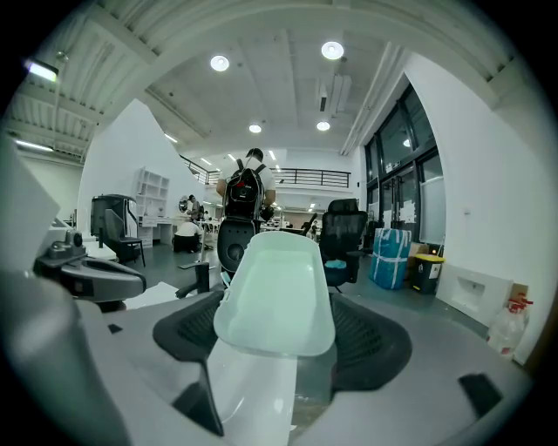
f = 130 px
The distance from the camera to point (199, 253) is 260 centimetres.
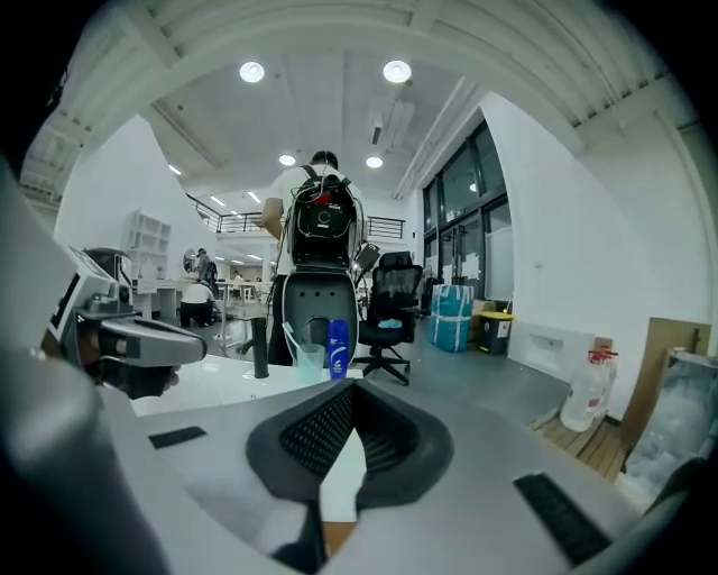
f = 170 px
The distance from the camera to point (394, 291) is 151 centimetres.
